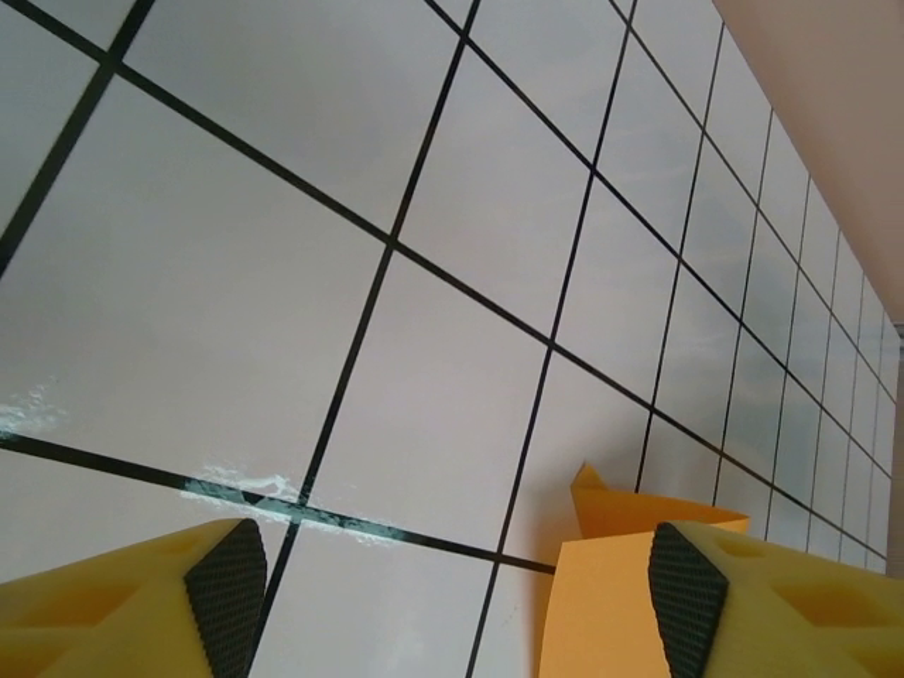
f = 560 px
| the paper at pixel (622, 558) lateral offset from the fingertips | 75mm to the right |
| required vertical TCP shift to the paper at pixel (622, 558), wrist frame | 125mm down |
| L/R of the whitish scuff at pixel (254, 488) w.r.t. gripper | left |
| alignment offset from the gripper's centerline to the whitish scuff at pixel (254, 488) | 62mm to the left, 45mm down |
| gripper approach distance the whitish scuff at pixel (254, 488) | 66mm |
